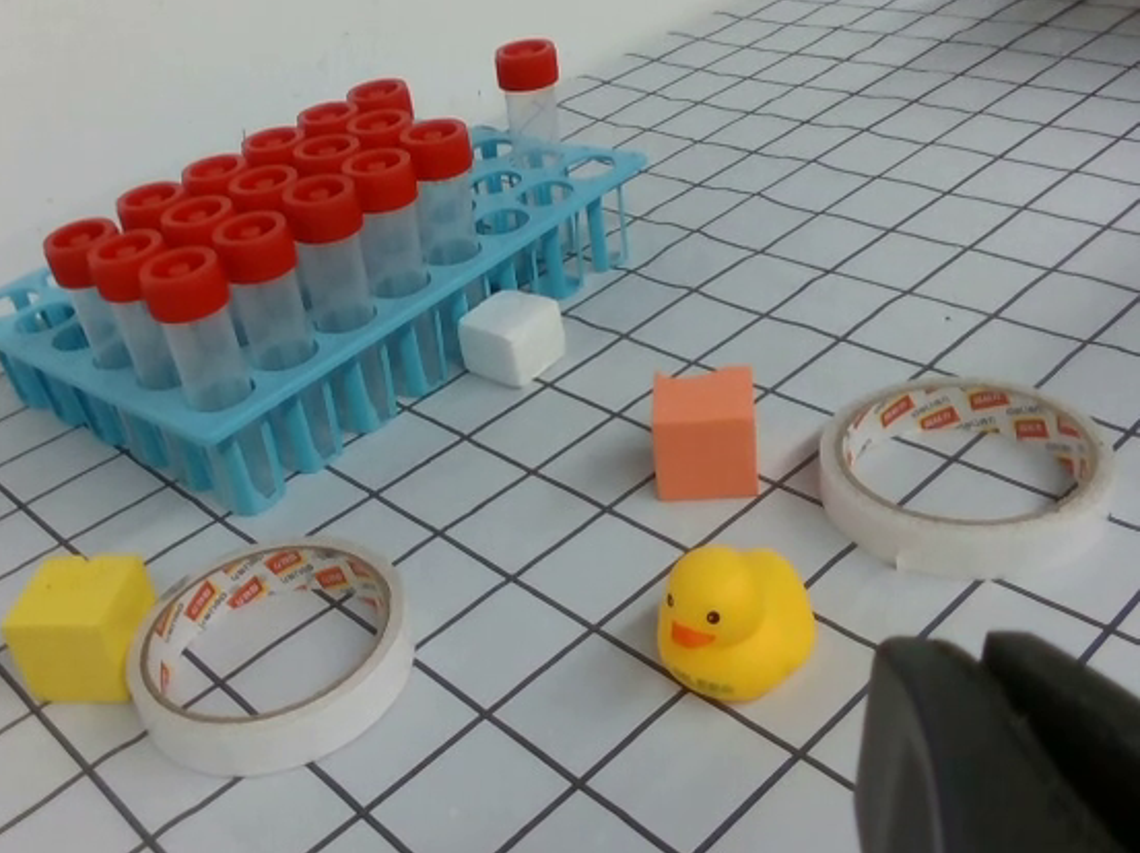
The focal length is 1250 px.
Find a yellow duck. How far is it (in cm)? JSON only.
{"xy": [732, 623], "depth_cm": 37.6}
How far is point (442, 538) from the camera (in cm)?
48.1
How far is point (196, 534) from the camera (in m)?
0.51
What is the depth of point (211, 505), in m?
0.52
